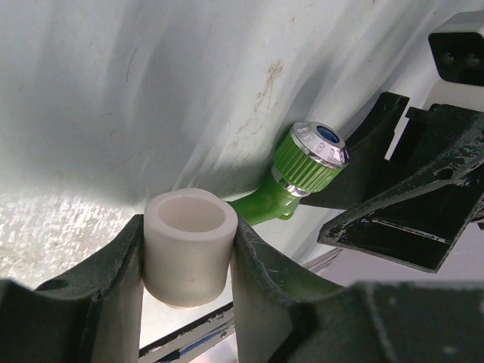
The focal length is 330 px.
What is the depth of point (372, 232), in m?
0.211
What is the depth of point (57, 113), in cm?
9.8
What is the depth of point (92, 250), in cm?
15.5
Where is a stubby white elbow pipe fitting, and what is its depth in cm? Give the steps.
Pixel: (188, 217)
Endpoints: (188, 307), (191, 188)
Span in the image = √((191 - 188)² + (307 - 188)²) = 119 px
Real span ≈ 4.4 cm
Distance = focal length × real span / span in the image = 330 × 4.4 / 119 = 12.2 cm
